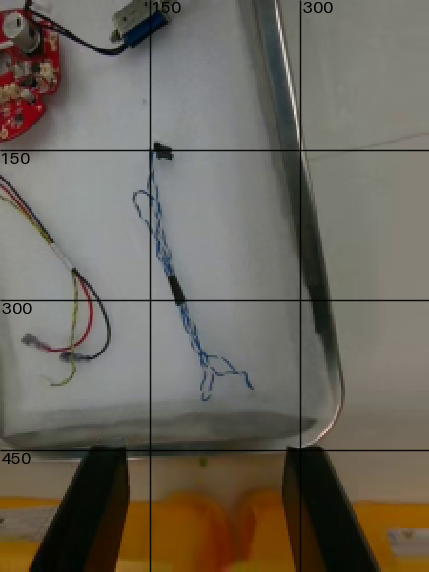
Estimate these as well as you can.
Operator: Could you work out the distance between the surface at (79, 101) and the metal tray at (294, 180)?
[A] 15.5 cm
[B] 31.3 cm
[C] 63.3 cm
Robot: A
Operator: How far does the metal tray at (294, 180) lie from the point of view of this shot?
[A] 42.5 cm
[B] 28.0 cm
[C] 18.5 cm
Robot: C
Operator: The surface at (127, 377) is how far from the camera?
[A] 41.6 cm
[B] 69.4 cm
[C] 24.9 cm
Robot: C
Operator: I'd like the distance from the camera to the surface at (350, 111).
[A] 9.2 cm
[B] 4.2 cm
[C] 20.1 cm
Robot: C
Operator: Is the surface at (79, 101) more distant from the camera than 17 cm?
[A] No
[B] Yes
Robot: B
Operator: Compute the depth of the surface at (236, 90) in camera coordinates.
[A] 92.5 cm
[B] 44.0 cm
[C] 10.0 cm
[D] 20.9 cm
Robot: D
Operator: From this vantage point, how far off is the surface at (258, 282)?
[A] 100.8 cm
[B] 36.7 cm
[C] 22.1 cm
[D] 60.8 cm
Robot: C
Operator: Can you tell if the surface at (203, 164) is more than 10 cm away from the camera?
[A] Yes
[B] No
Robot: A
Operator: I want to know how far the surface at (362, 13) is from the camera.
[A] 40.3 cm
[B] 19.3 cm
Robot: B
